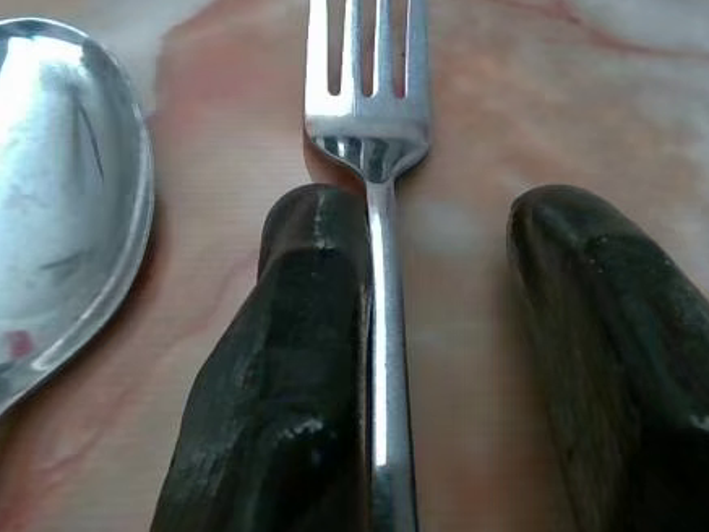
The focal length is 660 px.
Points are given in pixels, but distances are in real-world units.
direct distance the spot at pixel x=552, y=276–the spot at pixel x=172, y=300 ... 2.1 inches
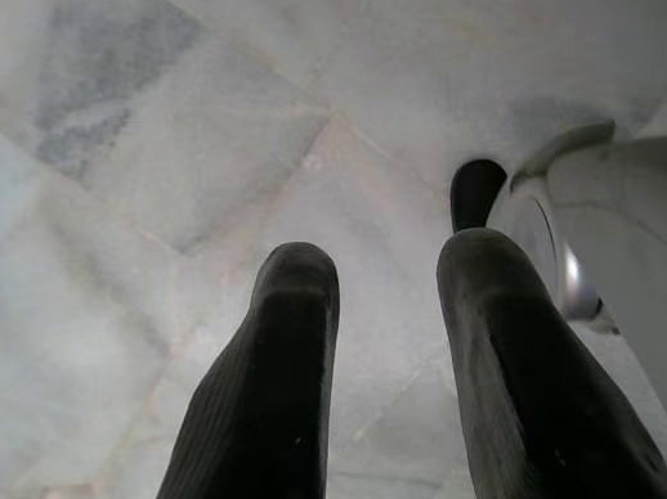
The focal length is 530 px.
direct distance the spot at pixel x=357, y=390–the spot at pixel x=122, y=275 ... 12.6 inches
